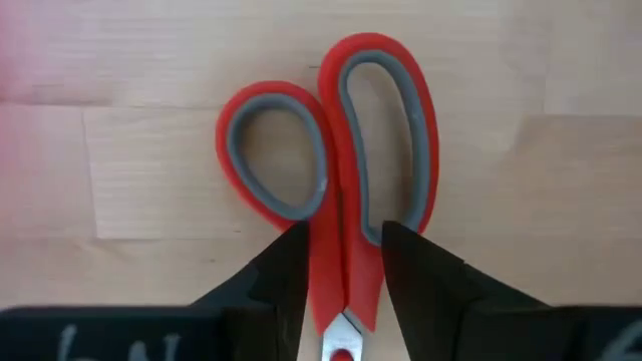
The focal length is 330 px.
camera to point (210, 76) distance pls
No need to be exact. 10 cm
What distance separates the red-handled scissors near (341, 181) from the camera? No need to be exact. 10 cm
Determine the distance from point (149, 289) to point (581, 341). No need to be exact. 12 cm
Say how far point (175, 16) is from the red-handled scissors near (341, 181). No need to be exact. 7 cm
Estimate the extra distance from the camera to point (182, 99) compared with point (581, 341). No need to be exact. 6 cm
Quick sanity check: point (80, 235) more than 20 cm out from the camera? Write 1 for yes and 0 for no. 0
